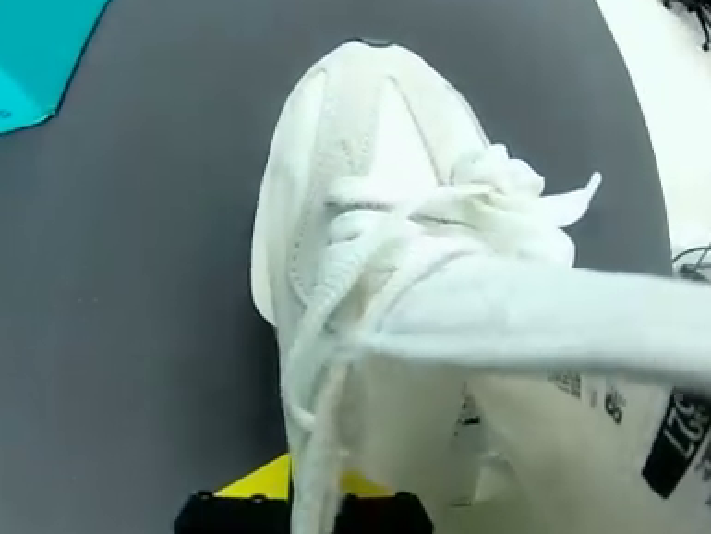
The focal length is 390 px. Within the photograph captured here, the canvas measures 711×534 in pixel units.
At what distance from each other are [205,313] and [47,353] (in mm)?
97

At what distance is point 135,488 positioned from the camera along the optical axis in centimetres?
14.6

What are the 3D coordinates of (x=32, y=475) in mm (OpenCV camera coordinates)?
(-180, 114, 138)

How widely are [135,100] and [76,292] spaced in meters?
0.12

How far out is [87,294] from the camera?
6.40 inches

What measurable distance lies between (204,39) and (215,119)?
65mm

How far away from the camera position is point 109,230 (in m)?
0.17

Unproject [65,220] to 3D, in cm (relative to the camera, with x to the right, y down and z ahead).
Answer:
(-15.5, -3.1, 16.8)

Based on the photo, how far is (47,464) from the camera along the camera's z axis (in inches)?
5.55

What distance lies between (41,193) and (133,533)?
20.0 cm

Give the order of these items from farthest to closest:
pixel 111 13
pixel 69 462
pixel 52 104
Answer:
pixel 111 13, pixel 52 104, pixel 69 462

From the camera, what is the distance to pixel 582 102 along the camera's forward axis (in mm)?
218

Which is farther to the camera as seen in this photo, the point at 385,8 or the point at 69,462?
the point at 385,8

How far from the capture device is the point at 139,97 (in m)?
0.19

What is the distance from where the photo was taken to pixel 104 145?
17.9cm

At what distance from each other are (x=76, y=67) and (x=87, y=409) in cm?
22.1

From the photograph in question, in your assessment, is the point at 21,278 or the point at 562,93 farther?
the point at 562,93

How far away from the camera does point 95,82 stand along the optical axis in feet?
0.61

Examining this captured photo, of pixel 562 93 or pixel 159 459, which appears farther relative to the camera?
pixel 562 93

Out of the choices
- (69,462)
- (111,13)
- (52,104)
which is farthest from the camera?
(111,13)

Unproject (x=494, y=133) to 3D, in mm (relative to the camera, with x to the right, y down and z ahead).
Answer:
(79, -76, 201)

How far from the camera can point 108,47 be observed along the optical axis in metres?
0.19

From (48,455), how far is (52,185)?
15.5 cm
